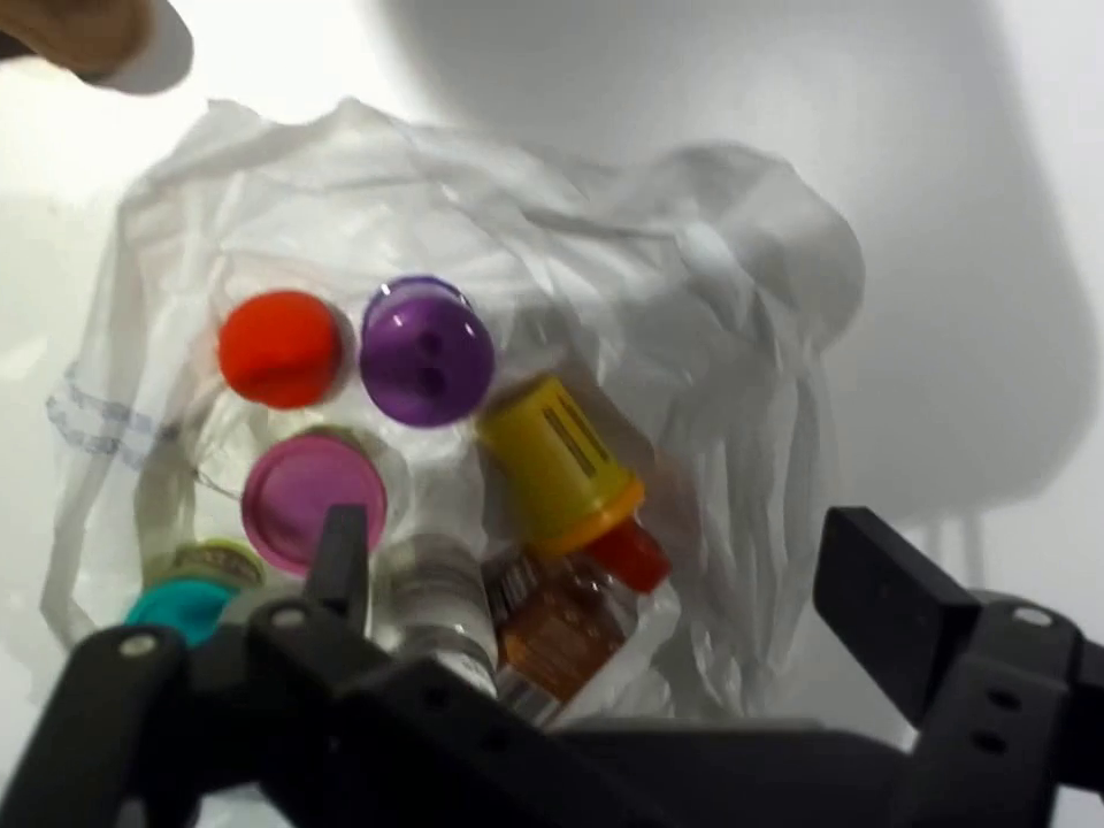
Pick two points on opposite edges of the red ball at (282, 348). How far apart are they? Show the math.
Actual span ≈ 4.3 cm
Opposite edges: (282, 290), (282, 409)
Apparent span = 409 - 290 = 119 px
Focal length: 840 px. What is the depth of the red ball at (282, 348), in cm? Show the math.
Depth = focal length · actual span / apparent span = 840 · 4.3 / 119 = 30.4 cm
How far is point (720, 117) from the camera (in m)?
0.320
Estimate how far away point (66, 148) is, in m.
0.311
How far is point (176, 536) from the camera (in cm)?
31.0
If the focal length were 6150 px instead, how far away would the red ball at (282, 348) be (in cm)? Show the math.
Depth = focal length · actual span / apparent span = 6150 · 4.3 / 119 = 222.2 cm
